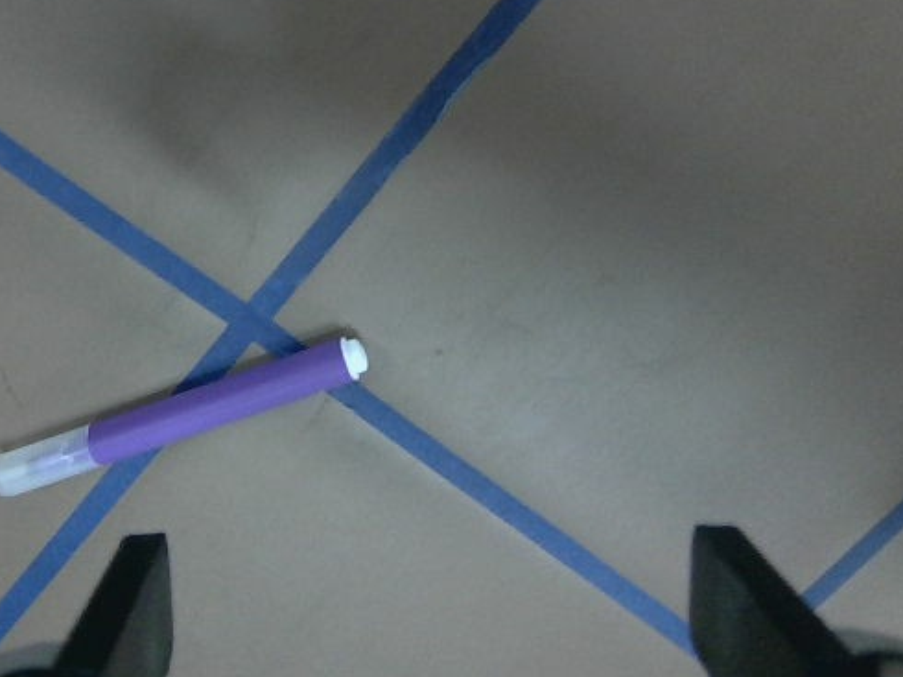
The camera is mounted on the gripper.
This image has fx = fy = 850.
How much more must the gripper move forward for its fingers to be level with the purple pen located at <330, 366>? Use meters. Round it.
0.12 meters forward.

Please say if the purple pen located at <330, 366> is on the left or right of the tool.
left

